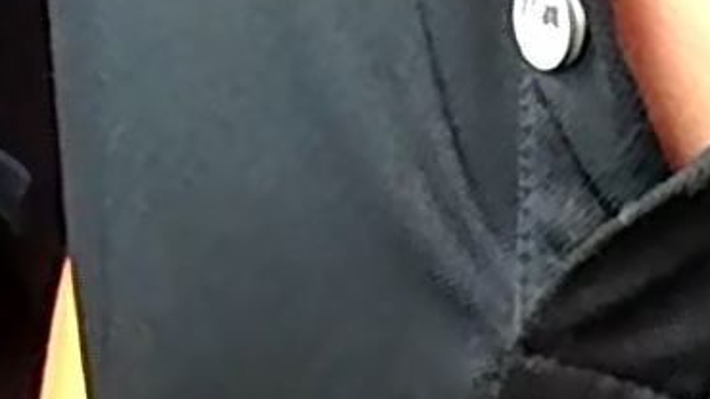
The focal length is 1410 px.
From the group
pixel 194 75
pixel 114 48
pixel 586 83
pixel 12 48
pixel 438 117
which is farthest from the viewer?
pixel 12 48

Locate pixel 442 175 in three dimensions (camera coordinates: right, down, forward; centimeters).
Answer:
(1.1, -0.3, 18.2)

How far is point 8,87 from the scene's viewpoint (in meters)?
1.938

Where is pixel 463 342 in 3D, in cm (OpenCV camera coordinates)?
(1.4, 1.8, 17.7)

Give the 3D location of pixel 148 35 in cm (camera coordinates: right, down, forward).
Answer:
(-3.4, -2.7, 23.3)

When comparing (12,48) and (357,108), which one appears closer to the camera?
(357,108)

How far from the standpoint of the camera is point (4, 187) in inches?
65.78

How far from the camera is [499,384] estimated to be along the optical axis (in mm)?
174

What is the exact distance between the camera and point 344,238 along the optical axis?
0.629 feet

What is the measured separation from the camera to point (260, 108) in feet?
0.672

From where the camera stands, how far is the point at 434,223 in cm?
18.1

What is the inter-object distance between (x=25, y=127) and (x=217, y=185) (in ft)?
5.774

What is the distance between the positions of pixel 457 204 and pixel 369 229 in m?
0.014

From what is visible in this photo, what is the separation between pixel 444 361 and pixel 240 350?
0.043m

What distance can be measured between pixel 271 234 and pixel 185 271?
2.4 cm

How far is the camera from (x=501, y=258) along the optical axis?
177 mm

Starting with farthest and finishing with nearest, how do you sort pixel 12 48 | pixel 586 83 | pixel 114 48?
pixel 12 48 → pixel 114 48 → pixel 586 83

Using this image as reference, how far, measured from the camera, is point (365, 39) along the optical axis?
0.190m

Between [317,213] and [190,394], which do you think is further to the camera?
[190,394]

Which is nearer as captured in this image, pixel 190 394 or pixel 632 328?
pixel 632 328

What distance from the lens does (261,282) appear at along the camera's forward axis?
0.206 meters
